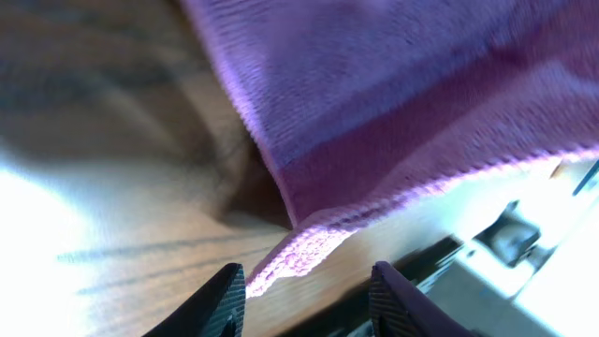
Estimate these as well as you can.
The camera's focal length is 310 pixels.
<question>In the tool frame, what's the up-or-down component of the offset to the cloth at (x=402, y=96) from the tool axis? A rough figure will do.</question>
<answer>0.04 m up</answer>
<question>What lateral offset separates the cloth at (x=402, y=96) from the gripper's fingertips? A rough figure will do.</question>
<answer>0.05 m to the right</answer>
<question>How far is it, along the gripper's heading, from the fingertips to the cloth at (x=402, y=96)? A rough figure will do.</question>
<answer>around 0.07 m</answer>
